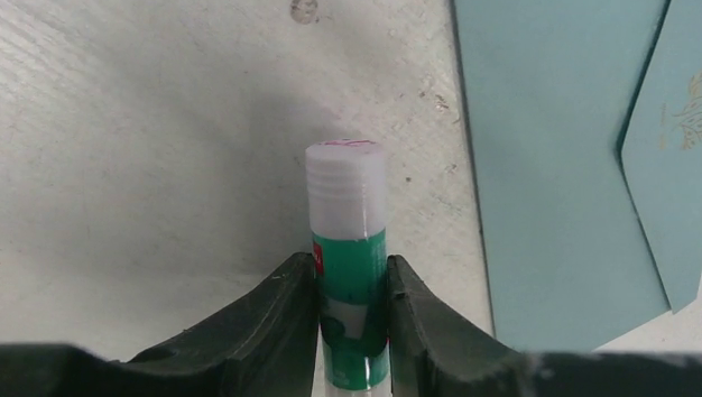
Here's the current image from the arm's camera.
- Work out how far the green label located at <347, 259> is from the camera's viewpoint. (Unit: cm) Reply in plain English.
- The green label located at <347, 259> sits 12.1 centimetres from the camera.
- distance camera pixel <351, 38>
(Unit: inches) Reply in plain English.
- Along the camera's viewing axis, pixel <351, 38> is 4.9 inches out.
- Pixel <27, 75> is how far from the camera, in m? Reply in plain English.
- Along the camera's viewing axis, pixel <27, 75> is 0.107 metres out.
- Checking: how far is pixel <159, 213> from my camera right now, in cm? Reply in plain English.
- The depth of pixel <159, 213> is 13.1 centimetres.
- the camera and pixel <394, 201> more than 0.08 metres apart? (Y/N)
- Y
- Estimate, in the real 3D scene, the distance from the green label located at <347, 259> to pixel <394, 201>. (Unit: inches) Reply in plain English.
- The Euclidean distance from the green label located at <347, 259> to pixel <394, 201> measures 1.5 inches.
